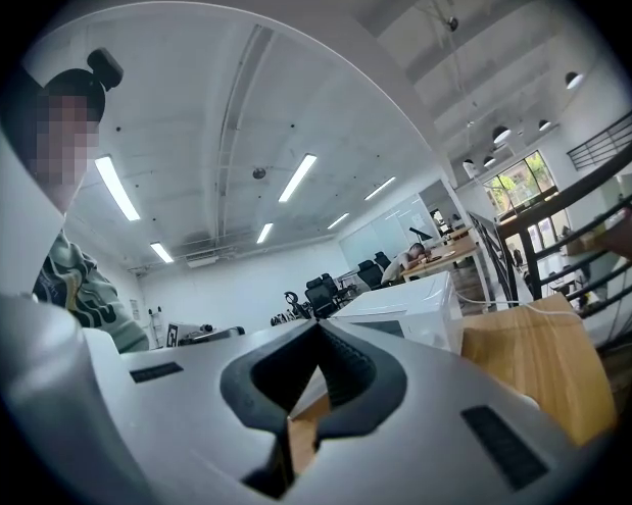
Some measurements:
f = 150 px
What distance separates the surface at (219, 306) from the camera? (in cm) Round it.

Around 451 centimeters.

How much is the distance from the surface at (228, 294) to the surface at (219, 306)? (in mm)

Best guess: 507 millimeters.

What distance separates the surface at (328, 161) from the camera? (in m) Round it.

Around 3.52 meters.

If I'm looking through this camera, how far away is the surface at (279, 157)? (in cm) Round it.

About 281 centimeters from the camera.

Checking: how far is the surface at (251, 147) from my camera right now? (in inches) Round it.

Looks like 90 inches.

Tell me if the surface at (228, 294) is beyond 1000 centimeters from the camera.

no

